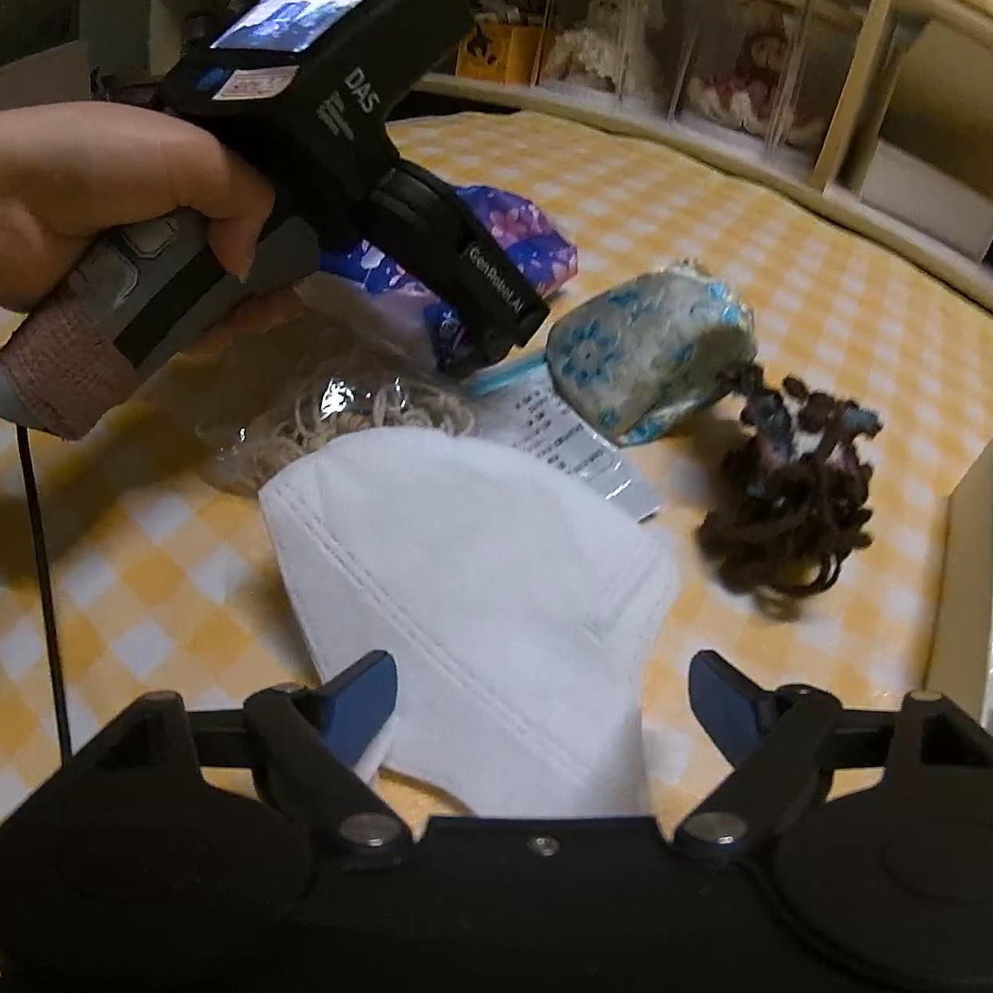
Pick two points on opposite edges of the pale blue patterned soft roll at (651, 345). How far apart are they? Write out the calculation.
Real size ≈ 6.7 cm
Opposite edges: (615, 287), (693, 412)
Size in the image = √((693 − 615)² + (412 − 287)²) = 147 px
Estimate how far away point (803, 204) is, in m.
0.494
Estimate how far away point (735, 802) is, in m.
0.060
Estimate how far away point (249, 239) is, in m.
0.134
